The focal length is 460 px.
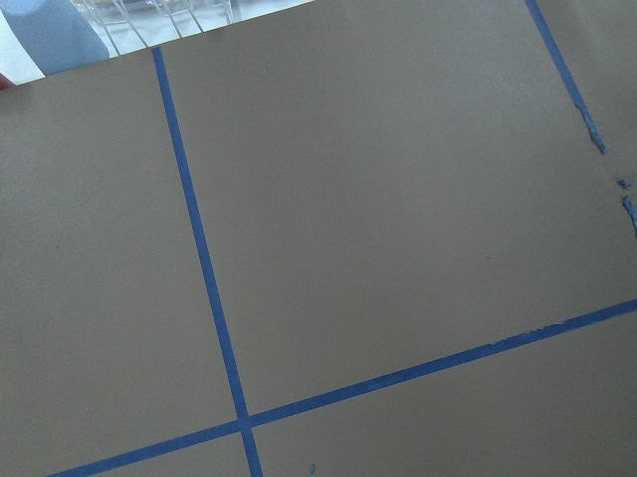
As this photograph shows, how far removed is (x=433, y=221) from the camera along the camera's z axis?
1.470ft

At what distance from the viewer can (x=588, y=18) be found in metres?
0.49

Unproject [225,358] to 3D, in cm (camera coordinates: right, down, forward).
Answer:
(-8.6, 10.8, 42.8)

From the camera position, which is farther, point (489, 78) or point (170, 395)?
point (489, 78)

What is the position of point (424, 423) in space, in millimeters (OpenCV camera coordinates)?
(93, 162, 409)

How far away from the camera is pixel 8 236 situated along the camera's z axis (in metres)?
0.46

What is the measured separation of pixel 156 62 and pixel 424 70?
0.28m

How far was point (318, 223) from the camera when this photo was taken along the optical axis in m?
0.45

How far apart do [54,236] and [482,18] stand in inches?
19.57

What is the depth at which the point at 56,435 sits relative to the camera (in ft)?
1.37

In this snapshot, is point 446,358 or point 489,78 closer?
point 446,358

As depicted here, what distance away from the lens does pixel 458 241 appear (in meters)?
0.44

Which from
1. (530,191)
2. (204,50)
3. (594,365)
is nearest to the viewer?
(594,365)

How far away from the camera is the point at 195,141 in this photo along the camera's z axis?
476mm

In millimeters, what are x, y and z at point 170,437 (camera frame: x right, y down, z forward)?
(-133, 176, 414)

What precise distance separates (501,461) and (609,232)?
9.29 inches

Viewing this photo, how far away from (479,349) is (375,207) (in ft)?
0.54

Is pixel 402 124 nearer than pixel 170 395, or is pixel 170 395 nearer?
pixel 170 395

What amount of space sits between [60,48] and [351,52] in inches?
12.18

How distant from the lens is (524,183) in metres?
0.45

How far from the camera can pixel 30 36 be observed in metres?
0.47

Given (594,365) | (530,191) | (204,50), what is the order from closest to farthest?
(594,365) → (530,191) → (204,50)

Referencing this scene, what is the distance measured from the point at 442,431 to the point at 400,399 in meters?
0.04
